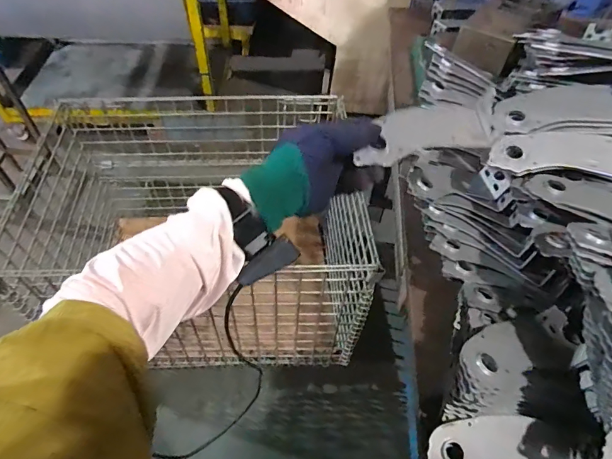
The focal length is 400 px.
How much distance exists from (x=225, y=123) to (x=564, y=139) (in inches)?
36.01

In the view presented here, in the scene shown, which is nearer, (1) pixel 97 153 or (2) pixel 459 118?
(2) pixel 459 118

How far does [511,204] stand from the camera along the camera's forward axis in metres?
0.604

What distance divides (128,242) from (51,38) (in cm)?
207.1

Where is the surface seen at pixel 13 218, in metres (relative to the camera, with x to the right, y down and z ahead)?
(-0.630, -0.023, 0.835)

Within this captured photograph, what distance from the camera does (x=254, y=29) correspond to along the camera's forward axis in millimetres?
2236

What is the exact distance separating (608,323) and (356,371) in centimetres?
94.0

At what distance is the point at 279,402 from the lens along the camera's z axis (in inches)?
46.66

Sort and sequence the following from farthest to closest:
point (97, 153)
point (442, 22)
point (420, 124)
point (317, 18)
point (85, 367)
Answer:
1. point (317, 18)
2. point (97, 153)
3. point (442, 22)
4. point (420, 124)
5. point (85, 367)

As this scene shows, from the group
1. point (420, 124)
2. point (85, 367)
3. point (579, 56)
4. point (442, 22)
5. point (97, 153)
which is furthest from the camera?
point (97, 153)

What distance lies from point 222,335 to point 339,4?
132.1cm

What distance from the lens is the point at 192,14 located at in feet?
4.687

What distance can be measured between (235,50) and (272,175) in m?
2.171

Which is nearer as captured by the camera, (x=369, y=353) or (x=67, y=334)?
(x=67, y=334)

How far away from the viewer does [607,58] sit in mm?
639

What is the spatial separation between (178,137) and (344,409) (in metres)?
0.973

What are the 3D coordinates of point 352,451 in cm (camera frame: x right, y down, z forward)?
(13.3, 64.4, 114.0)

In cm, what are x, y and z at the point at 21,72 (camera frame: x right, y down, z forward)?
(-137.7, -75.6, 188.7)

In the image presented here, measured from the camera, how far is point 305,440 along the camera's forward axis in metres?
1.149

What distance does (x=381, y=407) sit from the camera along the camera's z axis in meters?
1.209

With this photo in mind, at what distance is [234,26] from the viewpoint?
2.182 m

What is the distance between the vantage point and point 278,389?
1.200 meters

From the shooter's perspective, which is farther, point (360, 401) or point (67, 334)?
point (360, 401)
